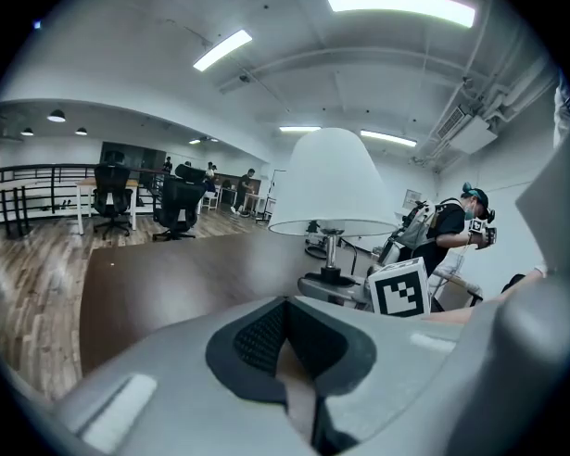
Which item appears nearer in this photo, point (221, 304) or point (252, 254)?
point (221, 304)

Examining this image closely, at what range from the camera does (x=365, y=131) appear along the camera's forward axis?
2.164 metres

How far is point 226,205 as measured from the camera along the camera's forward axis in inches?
203.92

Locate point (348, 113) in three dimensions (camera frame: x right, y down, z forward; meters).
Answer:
(1.412, -2.518, 2.407)

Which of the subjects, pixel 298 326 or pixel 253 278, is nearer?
pixel 298 326

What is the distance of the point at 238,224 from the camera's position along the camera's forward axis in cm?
340.2

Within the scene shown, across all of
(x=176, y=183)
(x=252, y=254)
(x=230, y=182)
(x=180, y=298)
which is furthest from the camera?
(x=230, y=182)

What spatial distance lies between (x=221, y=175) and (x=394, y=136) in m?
5.506

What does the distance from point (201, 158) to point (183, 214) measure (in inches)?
175.92

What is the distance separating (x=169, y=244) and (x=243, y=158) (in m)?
5.079

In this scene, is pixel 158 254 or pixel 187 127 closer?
pixel 158 254

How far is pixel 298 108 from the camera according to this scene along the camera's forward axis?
9.094 feet

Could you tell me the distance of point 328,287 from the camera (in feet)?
0.670

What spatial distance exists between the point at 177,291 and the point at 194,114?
379.1cm

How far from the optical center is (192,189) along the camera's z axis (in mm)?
1320

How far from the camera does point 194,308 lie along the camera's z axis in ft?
0.759

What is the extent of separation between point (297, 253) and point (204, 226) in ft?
8.672

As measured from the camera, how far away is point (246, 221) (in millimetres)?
3823

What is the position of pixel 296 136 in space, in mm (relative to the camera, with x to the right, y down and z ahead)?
(366, -2969, 4056)

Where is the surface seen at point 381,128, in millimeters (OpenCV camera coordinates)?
(2199, -2268, 2409)

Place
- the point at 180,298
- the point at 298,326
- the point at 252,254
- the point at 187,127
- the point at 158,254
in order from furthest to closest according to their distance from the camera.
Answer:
the point at 187,127, the point at 252,254, the point at 158,254, the point at 180,298, the point at 298,326

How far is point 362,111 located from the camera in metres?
2.188

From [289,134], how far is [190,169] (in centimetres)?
394.8
